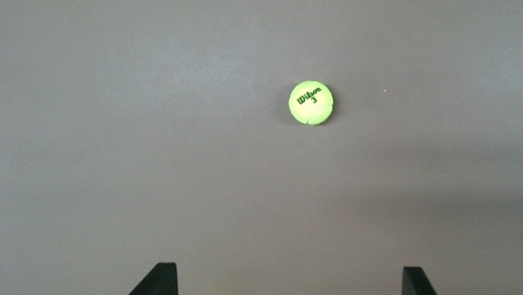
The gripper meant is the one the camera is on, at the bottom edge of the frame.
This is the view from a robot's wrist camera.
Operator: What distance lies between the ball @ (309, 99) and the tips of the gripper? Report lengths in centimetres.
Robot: The gap from the gripper tips to the ball @ (309, 99) is around 43.2 cm.
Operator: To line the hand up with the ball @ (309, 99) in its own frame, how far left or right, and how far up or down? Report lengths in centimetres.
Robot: To center the ball @ (309, 99) on the tool axis, the gripper moves 0.3 cm right and 9.2 cm up.
